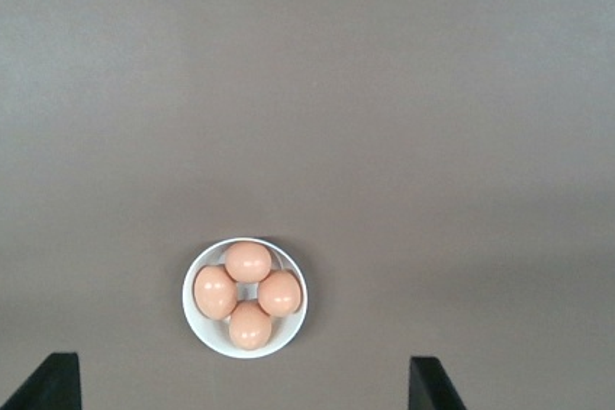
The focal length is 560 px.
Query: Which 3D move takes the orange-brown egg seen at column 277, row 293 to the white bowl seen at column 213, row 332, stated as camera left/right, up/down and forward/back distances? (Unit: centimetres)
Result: left: 6.2 centimeters / down: 4.4 centimeters / forward: 2.5 centimeters
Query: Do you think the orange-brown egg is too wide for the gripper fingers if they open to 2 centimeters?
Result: yep
